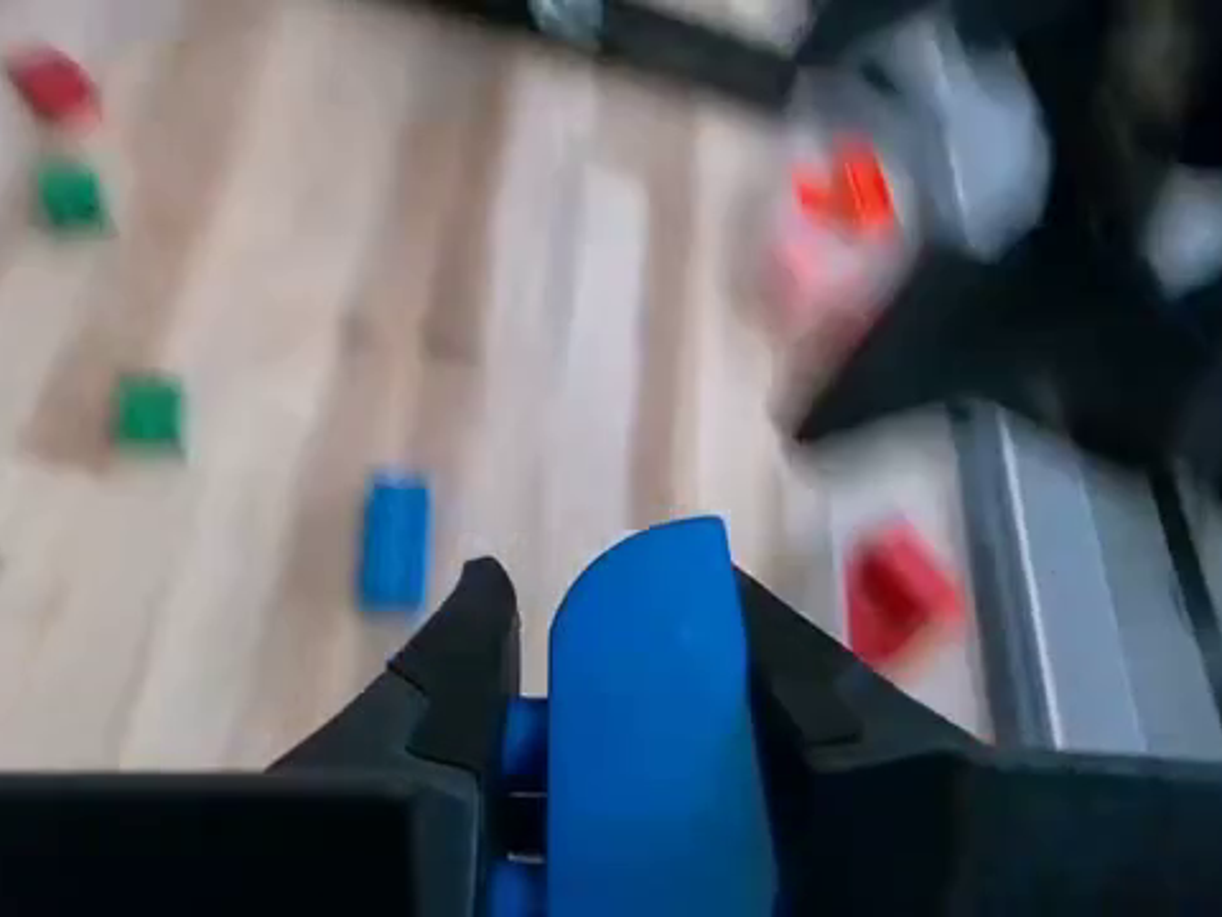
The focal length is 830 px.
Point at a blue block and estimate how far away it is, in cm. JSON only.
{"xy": [393, 574], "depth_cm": 39.2}
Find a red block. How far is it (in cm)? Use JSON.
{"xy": [54, 85], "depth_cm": 48.1}
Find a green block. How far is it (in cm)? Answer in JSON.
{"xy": [148, 393], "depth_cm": 40.0}
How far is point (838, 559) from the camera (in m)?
0.48
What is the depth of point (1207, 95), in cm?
14.0
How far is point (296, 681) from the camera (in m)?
0.38
